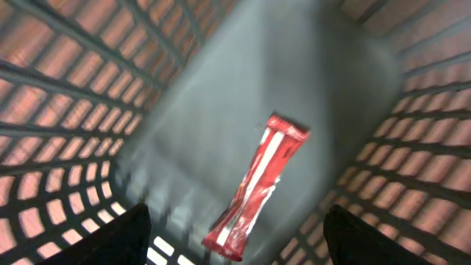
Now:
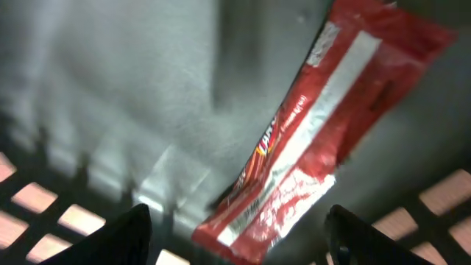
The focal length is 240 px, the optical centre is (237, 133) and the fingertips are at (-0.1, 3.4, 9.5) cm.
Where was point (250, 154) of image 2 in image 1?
[237, 188]
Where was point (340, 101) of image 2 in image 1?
[272, 155]
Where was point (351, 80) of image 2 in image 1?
[276, 149]
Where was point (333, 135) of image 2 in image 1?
[271, 169]
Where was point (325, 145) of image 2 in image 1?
[268, 173]
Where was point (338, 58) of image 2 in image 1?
[270, 141]
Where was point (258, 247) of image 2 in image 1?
[239, 241]
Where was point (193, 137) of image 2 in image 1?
[208, 180]
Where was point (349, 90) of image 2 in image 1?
[275, 151]
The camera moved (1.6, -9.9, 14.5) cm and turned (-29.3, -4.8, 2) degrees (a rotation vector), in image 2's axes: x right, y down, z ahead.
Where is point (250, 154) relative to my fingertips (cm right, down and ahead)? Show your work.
In image 1: (237, 188)
Lens distortion: small
With the camera's turn undone = (237, 188) rotated by (29.3, 4.8, -2) degrees = (258, 62)
Parallax in y = 62 - 154 = -92 px
Pixels from centre = 62 - 133 = -71 px
Depth = (focal length · move down - pixels from centre · move ahead) / parallax = (240 · (-9.9) - (-71) · 14.5) / (-92) = (-2376 - (-1029.5)) / (-92) = -1346.5 / (-92) = 14.6 cm
Right of the camera = (x - centre x) · depth / focal length = (250 - 237) · 14.6 / 240 = 0.8 cm
Down from the camera = (y - centre y) · depth / focal length = (154 - 133) · 14.6 / 240 = 1.3 cm
Offset = (right, down, depth) - fingertips = (0.8, 1.3, 14.6) - (-0.1, 3.4, 9.5) = (0.9, -2.1, 5.1) cm
Between the fingers? no
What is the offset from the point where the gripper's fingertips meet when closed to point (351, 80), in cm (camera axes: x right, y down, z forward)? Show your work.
In image 1: (276, 149)
Lens distortion: small
With the camera's turn undone = (276, 149) rotated by (29.3, 4.8, -2) degrees = (301, 16)
Parallax in y = 16 - 80 = -64 px
Pixels from centre = 16 - 133 = -117 px
Depth = (focal length · move down - pixels from centre · move ahead) / parallax = (240 · (-9.9) - (-117) · 14.5) / (-64) = (-2376 - (-1696.5)) / (-64) = -679.5 / (-64) = 10.6 cm
Right of the camera = (x - centre x) · depth / focal length = (351 - 237) · 10.6 / 240 = 5.0 cm
Down from the camera = (y - centre y) · depth / focal length = (80 - 133) · 10.6 / 240 = -2.3 cm
Offset = (right, down, depth) - fingertips = (5.0, -2.3, 10.6) - (-0.1, 3.4, 9.5) = (5.1, -5.7, 1.1) cm
Between the fingers? no
